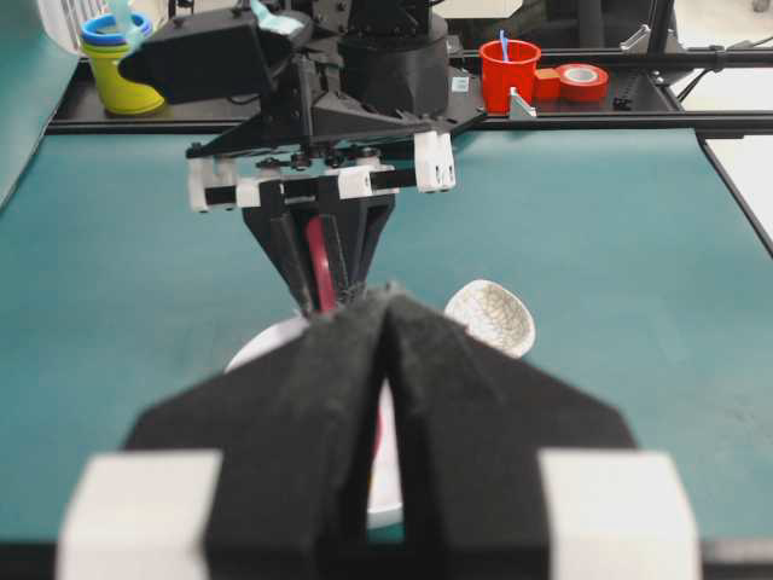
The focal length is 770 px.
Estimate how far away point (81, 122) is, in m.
0.866
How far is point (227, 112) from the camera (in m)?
0.892
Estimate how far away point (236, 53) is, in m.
0.350
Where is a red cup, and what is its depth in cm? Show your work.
Position in the image: (509, 70)
Endpoints: (482, 76), (534, 76)
Size in the image = 534 - 482 = 52 px
Actual size: about 5.8 cm
Depth = focal length * actual size / size in the image = 770 * 5.8 / 52 = 85.9 cm
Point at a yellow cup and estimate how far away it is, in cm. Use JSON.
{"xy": [106, 88], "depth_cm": 87.0}
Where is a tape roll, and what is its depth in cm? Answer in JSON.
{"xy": [580, 80], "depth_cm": 93.6}
